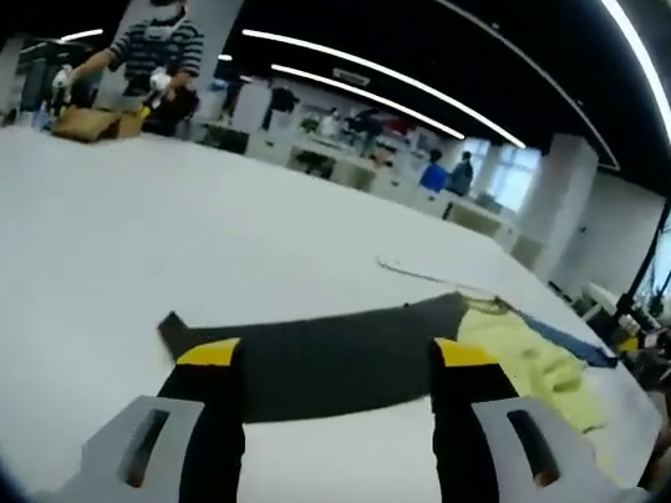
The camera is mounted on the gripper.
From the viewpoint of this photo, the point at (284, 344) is 9 inches away.
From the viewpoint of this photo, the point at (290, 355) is 9 inches away.
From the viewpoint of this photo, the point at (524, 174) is 150 inches away.
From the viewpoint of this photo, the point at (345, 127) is 206 inches away.
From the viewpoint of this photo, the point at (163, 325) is 8 inches away.
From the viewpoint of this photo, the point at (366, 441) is 7 inches away.
